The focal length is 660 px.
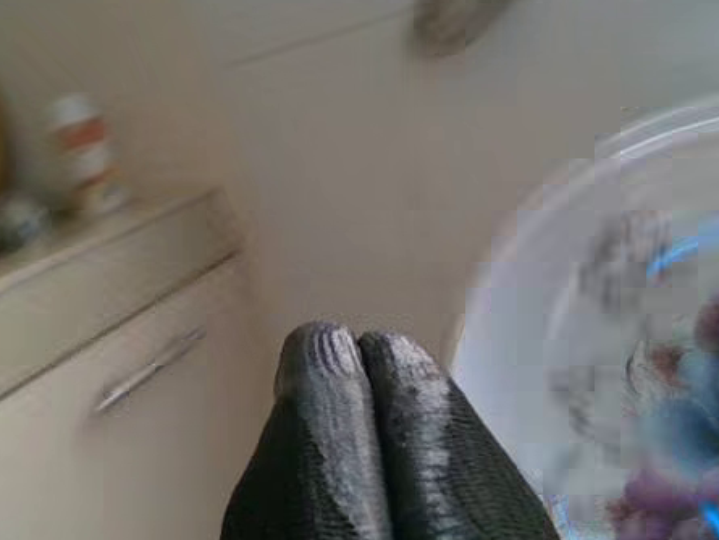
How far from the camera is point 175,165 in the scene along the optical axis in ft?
2.61

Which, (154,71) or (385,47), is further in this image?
(154,71)

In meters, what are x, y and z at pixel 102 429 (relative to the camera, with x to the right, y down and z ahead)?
(-0.238, 0.147, 0.585)

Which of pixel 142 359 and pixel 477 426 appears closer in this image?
pixel 477 426

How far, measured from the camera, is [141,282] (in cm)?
65.0

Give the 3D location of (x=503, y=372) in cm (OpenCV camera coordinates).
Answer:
(4.8, 3.5, 22.3)

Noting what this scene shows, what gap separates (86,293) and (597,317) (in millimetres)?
482

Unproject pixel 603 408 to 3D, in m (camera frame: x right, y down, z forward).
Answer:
(0.082, 0.047, 0.226)

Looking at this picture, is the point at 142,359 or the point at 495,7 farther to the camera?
the point at 142,359

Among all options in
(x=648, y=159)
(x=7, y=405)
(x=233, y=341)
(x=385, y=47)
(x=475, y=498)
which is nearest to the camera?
(x=475, y=498)

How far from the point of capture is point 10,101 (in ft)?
2.73

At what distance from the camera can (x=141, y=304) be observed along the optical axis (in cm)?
64.4

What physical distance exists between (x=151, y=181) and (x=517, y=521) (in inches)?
31.97

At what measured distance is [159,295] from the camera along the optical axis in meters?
0.67

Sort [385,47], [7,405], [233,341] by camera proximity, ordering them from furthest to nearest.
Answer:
1. [233,341]
2. [385,47]
3. [7,405]

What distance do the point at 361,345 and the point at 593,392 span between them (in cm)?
16.4

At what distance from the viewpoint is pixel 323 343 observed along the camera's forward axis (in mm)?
83

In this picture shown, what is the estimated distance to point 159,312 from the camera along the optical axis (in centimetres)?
66.8

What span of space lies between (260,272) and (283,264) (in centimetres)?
3.4

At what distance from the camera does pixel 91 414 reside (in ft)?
1.89

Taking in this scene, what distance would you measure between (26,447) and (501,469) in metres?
0.55

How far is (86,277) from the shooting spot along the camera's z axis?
1.914ft
